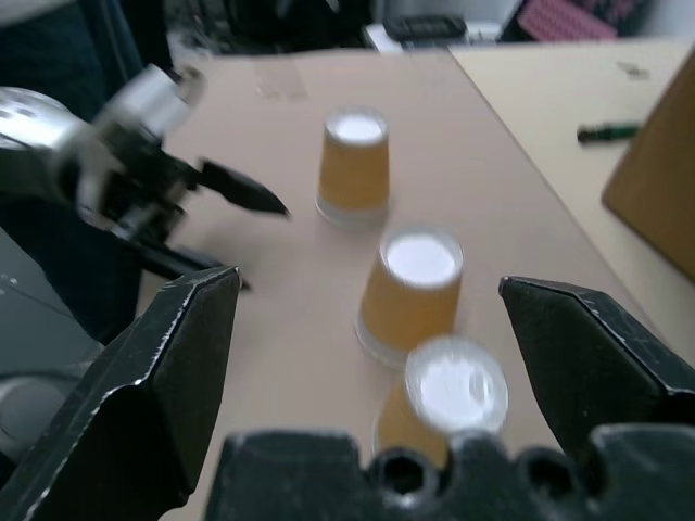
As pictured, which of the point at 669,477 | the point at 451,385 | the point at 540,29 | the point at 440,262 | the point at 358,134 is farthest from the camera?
the point at 540,29

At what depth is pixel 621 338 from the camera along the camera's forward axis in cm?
6.6

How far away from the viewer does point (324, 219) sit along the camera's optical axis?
40.4 centimetres

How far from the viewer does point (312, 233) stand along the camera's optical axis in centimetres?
39.1

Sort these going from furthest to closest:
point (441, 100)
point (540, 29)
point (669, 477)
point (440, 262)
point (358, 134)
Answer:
point (540, 29) > point (441, 100) > point (358, 134) > point (440, 262) > point (669, 477)

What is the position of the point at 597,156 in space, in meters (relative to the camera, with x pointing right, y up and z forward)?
(0.296, 0.118, 0.491)

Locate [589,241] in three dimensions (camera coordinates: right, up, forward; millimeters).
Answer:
(233, 16, 401)

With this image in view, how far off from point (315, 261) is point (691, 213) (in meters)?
0.317

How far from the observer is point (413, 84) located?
0.592 meters

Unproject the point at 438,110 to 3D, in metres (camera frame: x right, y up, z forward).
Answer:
(0.124, 0.190, 0.547)

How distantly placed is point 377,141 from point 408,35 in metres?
0.874

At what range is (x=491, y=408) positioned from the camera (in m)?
0.201

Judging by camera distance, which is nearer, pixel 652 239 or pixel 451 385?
pixel 451 385

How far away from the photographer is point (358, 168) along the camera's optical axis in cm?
35.6

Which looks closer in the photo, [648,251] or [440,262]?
[440,262]

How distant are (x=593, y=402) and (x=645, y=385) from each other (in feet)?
0.036

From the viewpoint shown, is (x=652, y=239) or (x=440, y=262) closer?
(x=440, y=262)

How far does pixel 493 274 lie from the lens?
0.369 metres

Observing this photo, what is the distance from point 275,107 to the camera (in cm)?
53.1

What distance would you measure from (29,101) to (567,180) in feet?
1.599

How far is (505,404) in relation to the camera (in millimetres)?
202

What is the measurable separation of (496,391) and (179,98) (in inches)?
10.07

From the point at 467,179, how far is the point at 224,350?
409 millimetres
